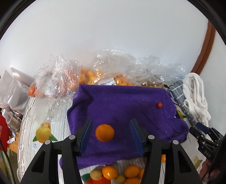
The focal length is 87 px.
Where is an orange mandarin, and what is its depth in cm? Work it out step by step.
Pixel: (104, 133)
Edges: (94, 133), (114, 133)
Span in pixels = 114 - 94 = 20 px
Actual span ≈ 4.3 cm
Depth = focal length · actual span / span in pixels = 87 · 4.3 / 20 = 18.7 cm
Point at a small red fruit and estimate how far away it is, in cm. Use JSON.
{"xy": [159, 105], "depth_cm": 27.4}
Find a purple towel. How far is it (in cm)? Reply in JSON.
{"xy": [121, 107], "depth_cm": 26.5}
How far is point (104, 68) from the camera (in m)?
0.275
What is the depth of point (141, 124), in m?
0.234
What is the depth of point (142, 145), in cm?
6.8
